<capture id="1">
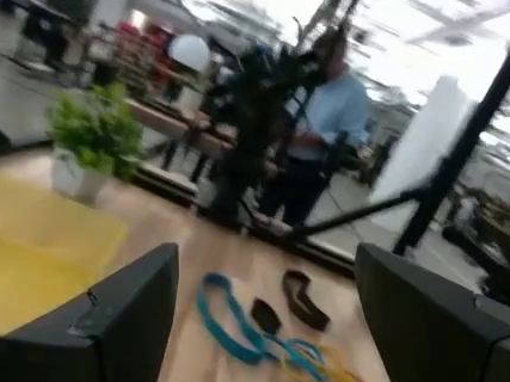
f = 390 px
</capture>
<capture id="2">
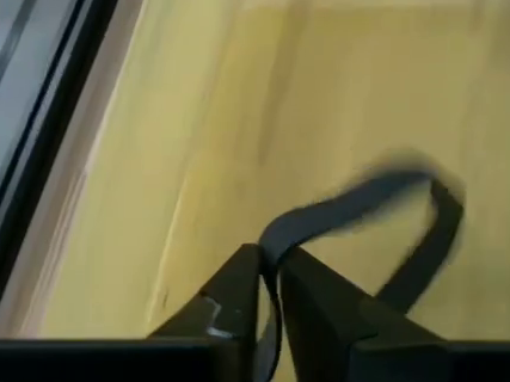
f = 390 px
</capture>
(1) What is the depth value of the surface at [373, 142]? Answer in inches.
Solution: 7.8
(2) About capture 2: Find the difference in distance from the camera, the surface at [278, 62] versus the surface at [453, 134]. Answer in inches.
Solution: 1.3
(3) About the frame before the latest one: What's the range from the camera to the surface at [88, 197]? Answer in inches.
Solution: 23.5
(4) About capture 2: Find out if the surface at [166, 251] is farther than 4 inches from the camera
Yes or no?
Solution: yes
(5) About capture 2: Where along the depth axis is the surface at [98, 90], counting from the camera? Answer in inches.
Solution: 9.4
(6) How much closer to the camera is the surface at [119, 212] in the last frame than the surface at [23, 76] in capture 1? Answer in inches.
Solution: 172.7
